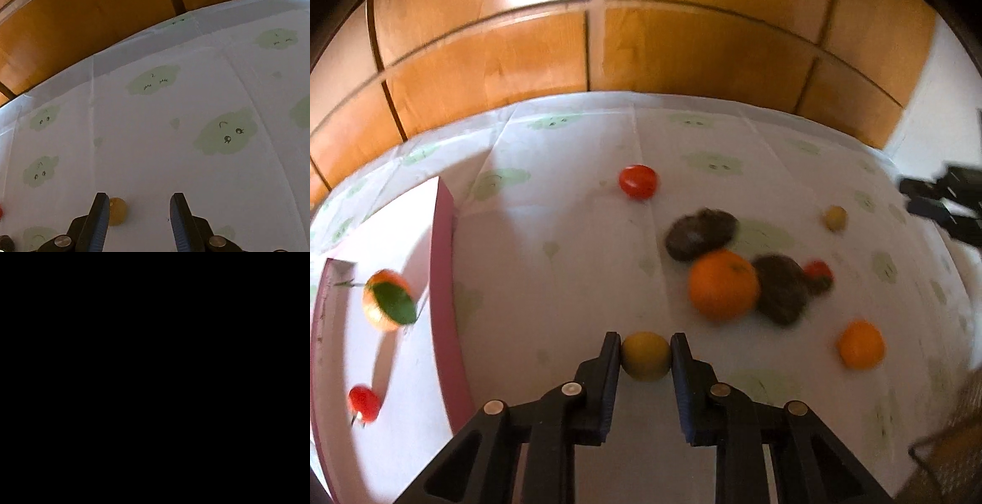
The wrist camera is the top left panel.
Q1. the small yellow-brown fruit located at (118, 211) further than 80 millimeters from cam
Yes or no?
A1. Yes.

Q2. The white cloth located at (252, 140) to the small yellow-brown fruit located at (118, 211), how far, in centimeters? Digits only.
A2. 13.8

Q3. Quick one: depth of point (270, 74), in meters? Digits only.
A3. 0.224

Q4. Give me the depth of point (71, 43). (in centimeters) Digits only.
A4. 34.8

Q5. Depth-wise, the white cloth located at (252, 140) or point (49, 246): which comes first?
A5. point (49, 246)

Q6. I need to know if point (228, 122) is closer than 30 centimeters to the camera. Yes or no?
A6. Yes.

